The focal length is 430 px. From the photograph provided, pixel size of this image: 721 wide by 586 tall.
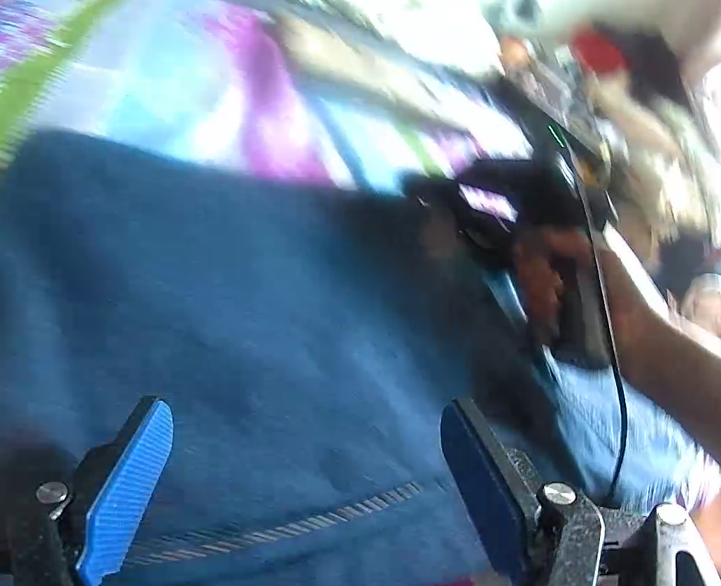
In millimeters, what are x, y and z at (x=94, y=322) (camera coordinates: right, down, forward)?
(-110, 12, 156)

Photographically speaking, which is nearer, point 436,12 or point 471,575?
point 471,575

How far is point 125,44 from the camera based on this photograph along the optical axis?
15.77 inches

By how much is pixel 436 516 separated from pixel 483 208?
0.233 m

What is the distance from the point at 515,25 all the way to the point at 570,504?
2.338 metres

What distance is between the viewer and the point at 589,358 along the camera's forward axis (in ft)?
0.827

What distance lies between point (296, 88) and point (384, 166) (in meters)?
0.158

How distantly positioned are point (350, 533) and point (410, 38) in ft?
4.512

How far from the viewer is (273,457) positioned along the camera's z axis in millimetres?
157

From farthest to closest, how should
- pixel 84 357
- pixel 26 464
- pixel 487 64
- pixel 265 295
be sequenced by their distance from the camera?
1. pixel 487 64
2. pixel 265 295
3. pixel 84 357
4. pixel 26 464

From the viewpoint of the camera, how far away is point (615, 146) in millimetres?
1543

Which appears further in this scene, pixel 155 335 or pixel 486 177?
pixel 486 177

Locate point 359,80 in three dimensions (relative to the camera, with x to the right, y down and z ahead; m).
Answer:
(0.006, -0.308, 0.579)

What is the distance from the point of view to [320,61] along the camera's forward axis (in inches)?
22.21

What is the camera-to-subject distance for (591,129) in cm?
159.3

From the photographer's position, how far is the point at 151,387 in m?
0.151

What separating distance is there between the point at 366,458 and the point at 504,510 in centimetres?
11.1

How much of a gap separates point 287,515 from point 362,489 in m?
0.037

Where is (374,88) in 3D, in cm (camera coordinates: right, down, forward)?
(2.8, -29.9, 58.6)

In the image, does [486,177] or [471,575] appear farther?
[486,177]

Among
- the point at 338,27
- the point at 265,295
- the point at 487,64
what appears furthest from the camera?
the point at 487,64

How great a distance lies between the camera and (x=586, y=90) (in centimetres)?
170.3

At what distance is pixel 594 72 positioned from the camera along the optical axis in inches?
70.26
